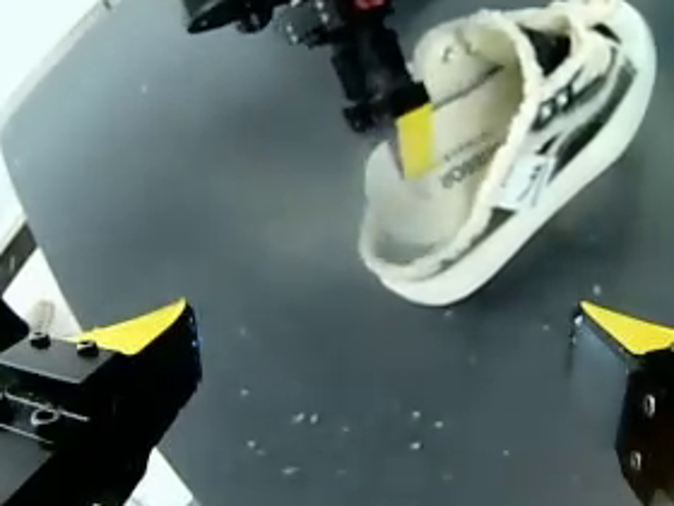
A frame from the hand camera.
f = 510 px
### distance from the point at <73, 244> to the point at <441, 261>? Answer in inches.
14.8

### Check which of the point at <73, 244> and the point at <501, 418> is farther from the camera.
point at <73, 244>

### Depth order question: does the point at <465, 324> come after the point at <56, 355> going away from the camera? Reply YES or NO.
YES

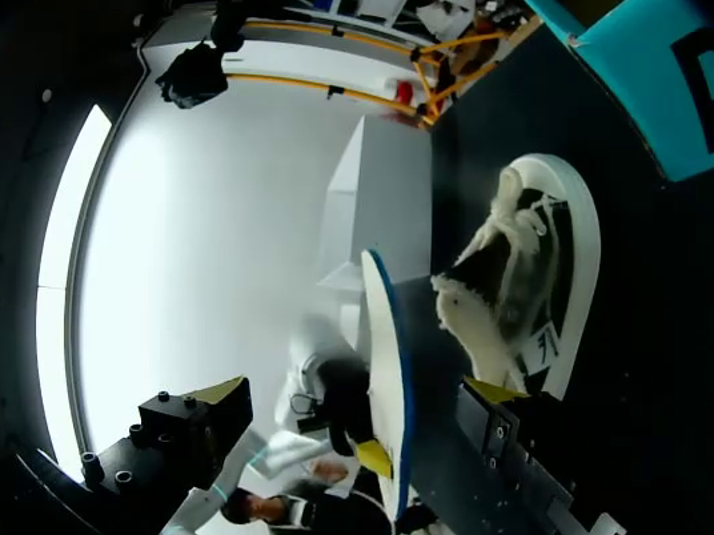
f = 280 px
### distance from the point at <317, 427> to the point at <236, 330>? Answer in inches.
55.3

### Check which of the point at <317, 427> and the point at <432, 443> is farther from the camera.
point at <432, 443>

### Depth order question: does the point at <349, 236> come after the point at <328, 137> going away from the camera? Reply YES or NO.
NO

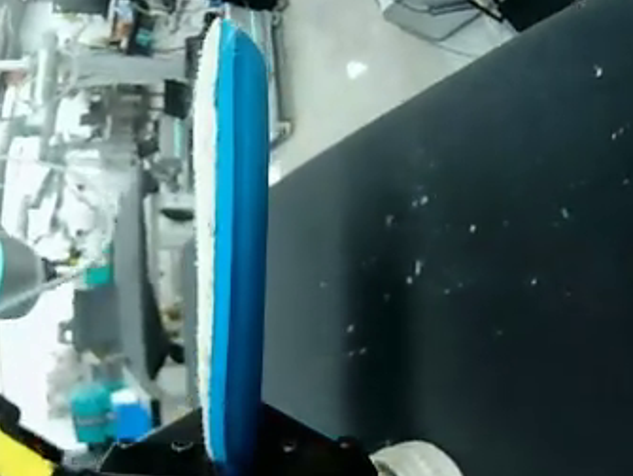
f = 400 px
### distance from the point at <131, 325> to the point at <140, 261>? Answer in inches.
15.9

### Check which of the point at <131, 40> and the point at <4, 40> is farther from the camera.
point at <4, 40>

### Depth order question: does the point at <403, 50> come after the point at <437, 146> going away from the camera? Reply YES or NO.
YES

